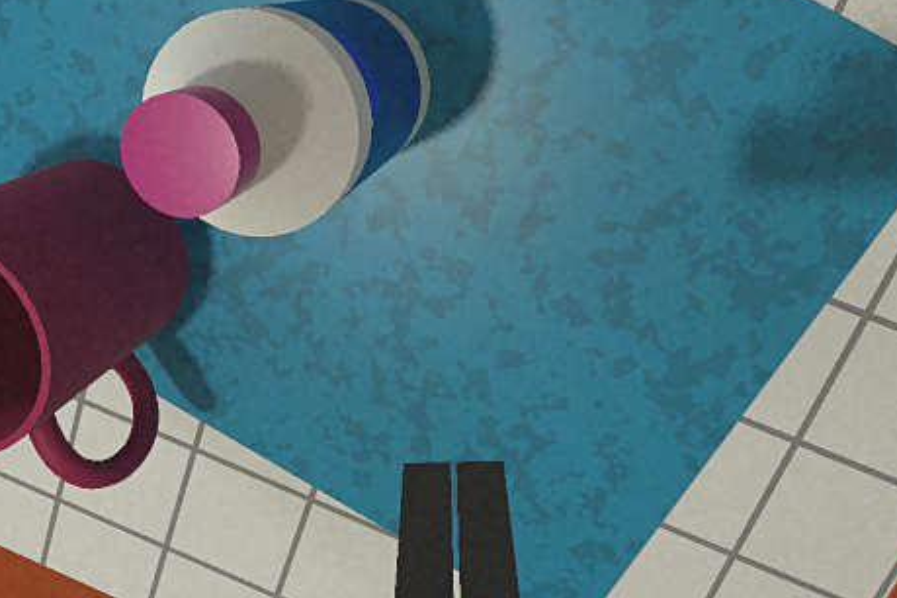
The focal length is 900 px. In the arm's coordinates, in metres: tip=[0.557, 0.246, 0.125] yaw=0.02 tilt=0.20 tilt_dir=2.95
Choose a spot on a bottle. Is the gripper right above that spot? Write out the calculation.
Bottle: at (274, 112)
Going straight down, the gripper lands at: (549, 208)
Gap right in the picture ~ -0.060 m
Gap up in the picture ~ 0.053 m
Picture right, in the arm's axes = (cos(yaw), sin(yaw)) = (cos(0.02), sin(0.02)) = (1.000, 0.020)
Picture up, in the arm's axes = (-sin(yaw), cos(yaw)) = (-0.020, 1.000)
Move = gap right * picture right + gap up * picture up = -0.060 * (1.000, 0.020) + 0.053 * (-0.020, 1.000) = (-0.061, 0.052) m
Goal = tip + move = (0.557, 0.246) + (-0.061, 0.052) = (0.496, 0.298) m
Length of the move = sqrt((-0.061)**2 + 0.052**2) = 0.080 m
Lined up (within 0.02 m)? 0.080 >= 0.02, so no
